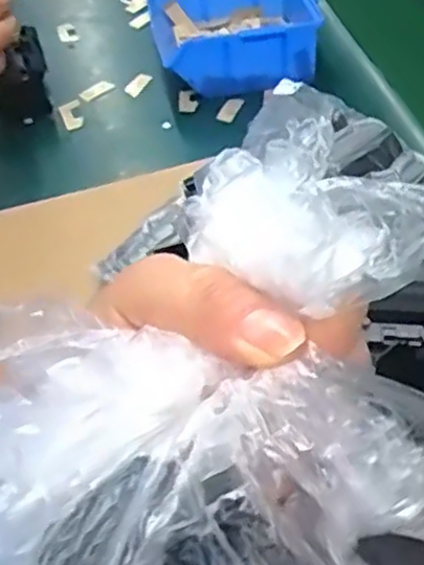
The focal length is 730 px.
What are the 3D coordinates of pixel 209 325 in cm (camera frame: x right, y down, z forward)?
(0.0, 1.0, 19.2)

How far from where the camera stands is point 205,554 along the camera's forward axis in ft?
0.531

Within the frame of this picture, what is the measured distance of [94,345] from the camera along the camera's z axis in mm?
208

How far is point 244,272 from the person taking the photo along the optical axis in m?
0.190

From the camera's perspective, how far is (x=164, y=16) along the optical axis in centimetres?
66.0

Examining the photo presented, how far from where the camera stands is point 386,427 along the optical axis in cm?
18.8

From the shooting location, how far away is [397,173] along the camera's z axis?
47.6cm

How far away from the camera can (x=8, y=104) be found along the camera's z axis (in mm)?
611

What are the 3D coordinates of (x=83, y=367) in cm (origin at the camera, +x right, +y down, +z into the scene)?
(-3.3, 2.2, 20.9)

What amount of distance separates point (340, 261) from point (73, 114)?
48.3 centimetres

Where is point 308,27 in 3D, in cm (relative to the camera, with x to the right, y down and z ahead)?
(7.8, -20.8, 57.5)

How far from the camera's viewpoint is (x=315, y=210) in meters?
0.165

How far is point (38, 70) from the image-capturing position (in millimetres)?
594

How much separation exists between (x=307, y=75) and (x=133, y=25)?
19.1 centimetres
